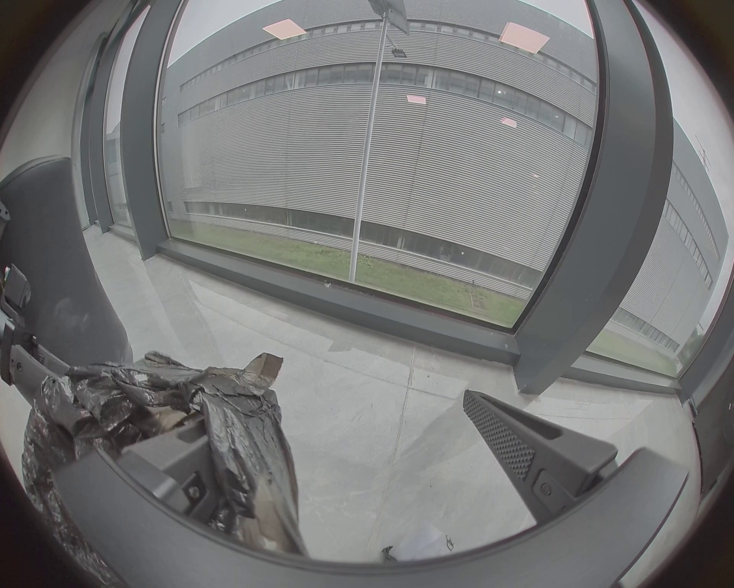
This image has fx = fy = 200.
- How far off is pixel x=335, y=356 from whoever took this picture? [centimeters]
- roughly 39.1 centimetres
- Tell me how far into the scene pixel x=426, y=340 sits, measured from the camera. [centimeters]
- roughly 44.1 centimetres
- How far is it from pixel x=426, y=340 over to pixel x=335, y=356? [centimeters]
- roughly 20.8 centimetres
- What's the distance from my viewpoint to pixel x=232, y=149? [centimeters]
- roughly 41.2 centimetres
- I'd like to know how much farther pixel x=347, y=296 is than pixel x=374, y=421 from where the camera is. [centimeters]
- roughly 19.5 centimetres
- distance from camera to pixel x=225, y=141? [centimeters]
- roughly 40.0 centimetres
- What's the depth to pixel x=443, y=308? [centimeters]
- roughly 48.5 centimetres
